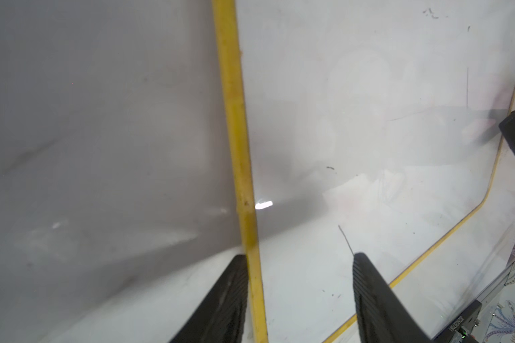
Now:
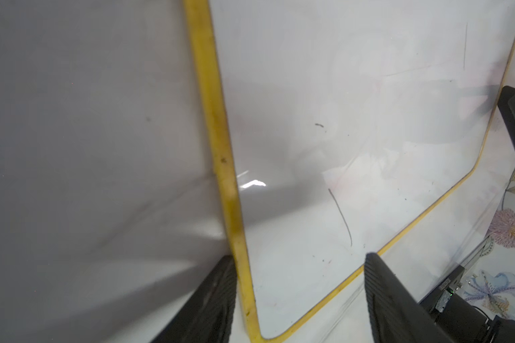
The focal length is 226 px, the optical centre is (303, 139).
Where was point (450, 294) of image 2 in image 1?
[462, 336]
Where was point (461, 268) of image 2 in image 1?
[477, 304]
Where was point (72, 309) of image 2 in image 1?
out of view
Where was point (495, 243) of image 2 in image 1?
out of view
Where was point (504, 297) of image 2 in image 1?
out of view
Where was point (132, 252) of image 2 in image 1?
out of view
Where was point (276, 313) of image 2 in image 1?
out of view
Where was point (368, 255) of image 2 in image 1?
on the gripper
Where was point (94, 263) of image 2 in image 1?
out of view
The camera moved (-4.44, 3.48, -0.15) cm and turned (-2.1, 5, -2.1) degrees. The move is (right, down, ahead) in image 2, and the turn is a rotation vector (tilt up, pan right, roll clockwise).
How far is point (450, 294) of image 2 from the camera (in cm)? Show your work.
Same point in image 1: (462, 336)
Lens distortion: small, but non-square pixels can throw off triangulation
Estimated depth ≈ 38.2 cm
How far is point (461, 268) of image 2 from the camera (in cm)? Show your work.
Same point in image 1: (477, 304)
Lens distortion: small, but non-square pixels can throw off triangulation
Estimated depth ≈ 44.9 cm
